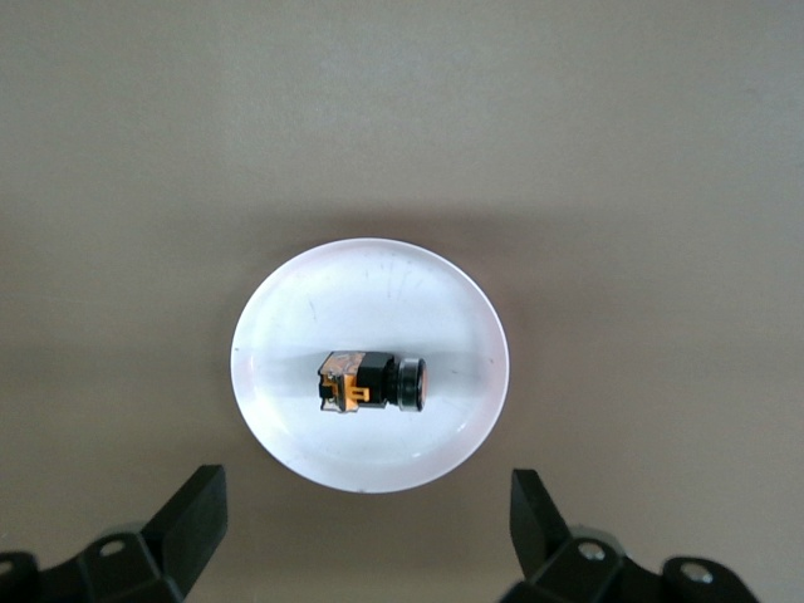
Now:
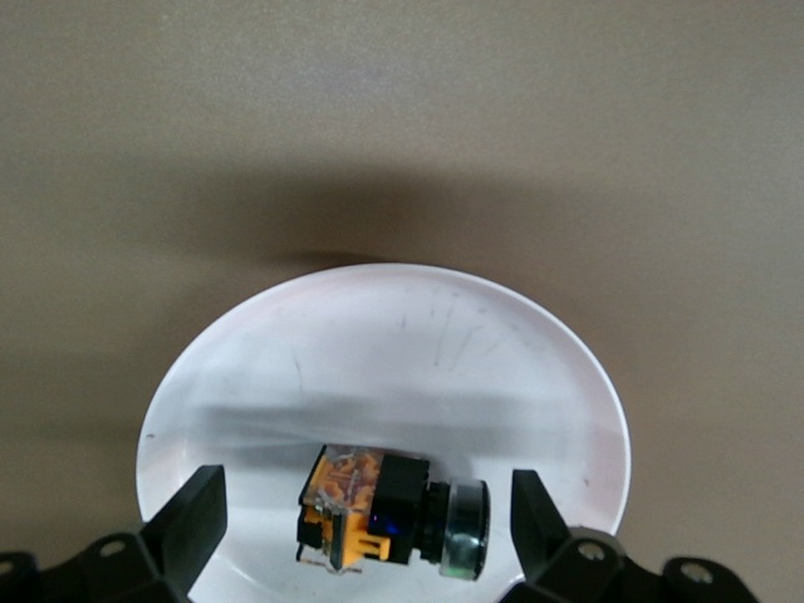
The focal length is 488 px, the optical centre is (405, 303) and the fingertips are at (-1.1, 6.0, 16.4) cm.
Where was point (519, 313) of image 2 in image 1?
[431, 261]
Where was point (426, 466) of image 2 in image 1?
[389, 355]
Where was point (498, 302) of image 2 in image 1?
[418, 256]
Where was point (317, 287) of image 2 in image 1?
[316, 257]
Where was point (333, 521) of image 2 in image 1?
[337, 382]
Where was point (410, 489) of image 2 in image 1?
[378, 362]
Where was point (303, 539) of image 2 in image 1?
[323, 396]
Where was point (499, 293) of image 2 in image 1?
[417, 251]
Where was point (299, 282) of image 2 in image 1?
[306, 254]
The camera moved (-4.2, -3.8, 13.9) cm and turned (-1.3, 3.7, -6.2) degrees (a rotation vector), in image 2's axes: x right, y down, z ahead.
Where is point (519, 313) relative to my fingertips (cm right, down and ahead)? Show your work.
Match in image 1: (431, 261)
Lens distortion: small
Corrected for the turn = (431, 261) rotated by (1.3, -3.7, 6.2) degrees = (405, 251)
Disparity in x = 405 - 519 = -114 px
Pixels from centre = 405 - 405 = 0 px
Depth = (focal length * move right - pixels from centre * move ahead) / disparity = (488 * (-4.2) - 0 * 13.9) / (-114) = (-2049.6 - 0) / (-114) = -2049.6 / (-114) = 18.0 cm
Right of the camera = (x - centre x) * depth / focal length = (519 - 405) * 18.0 / 488 = 4.2 cm
Down from the camera = (y - centre y) * depth / focal length = (313 - 303) * 18.0 / 488 = 0.4 cm
From the fingertips = (right, down, depth) - fingertips = (4.2, 0.4, 18.0) - (-1.1, 6.0, 16.4) = (5.3, -5.6, 1.6) cm
Would closing now pinch that exact spot? no
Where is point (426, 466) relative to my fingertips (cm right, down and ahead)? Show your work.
Match in image 1: (389, 355)
Lens distortion: small
Corrected for the turn = (389, 355) rotated by (1.3, -3.7, 6.2) degrees = (353, 340)
Disparity in y = 340 - 466 = -126 px
Pixels from centre = 340 - 303 = 37 px
Depth = (focal length * move down - pixels from centre * move ahead) / disparity = (488 * (-3.8) - 37 * 13.9) / (-126) = (-1854.4 - 514.3) / (-126) = -2368.7 / (-126) = 18.8 cm
Right of the camera = (x - centre x) * depth / focal length = (426 - 405) * 18.8 / 488 = 0.8 cm
Down from the camera = (y - centre y) * depth / focal length = (466 - 303) * 18.8 / 488 = 6.3 cm
From the fingertips = (right, down, depth) - fingertips = (0.8, 6.3, 18.8) - (-1.1, 6.0, 16.4) = (1.9, 0.3, 2.4) cm
Would closing now pinch that exact spot? no
